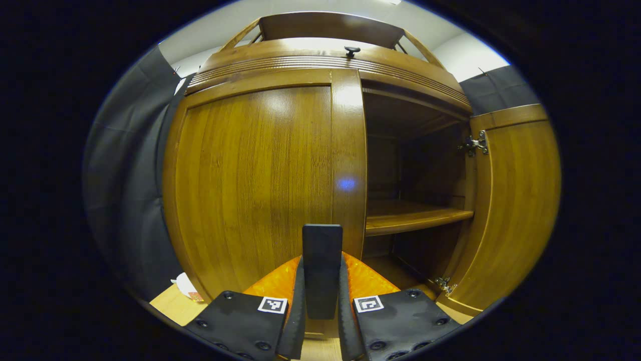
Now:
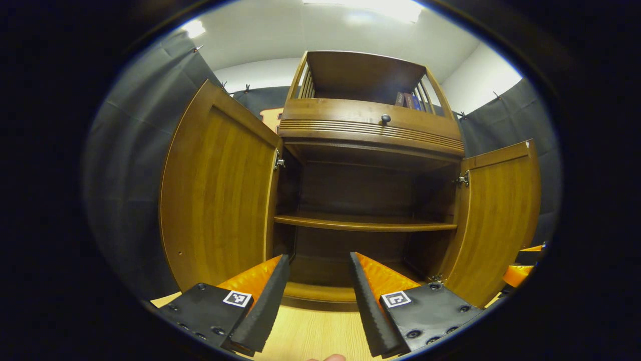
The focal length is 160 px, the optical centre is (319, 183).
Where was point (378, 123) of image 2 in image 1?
[343, 55]
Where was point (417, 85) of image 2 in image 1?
[396, 46]
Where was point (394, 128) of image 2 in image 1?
[368, 62]
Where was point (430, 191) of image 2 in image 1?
[423, 164]
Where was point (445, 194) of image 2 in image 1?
[449, 167]
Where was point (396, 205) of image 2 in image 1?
[378, 185]
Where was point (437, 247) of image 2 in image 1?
[441, 240]
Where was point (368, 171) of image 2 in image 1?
hidden
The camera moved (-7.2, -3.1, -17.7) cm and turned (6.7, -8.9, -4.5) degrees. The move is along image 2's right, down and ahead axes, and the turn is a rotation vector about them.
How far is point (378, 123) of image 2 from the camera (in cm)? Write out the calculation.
Same point in image 1: (343, 55)
Lens distortion: too large to triangulate
Estimated depth ≈ 37.2 cm
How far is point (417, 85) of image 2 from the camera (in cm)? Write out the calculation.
Same point in image 1: (396, 46)
Lens distortion: too large to triangulate
Estimated depth ≈ 55.8 cm
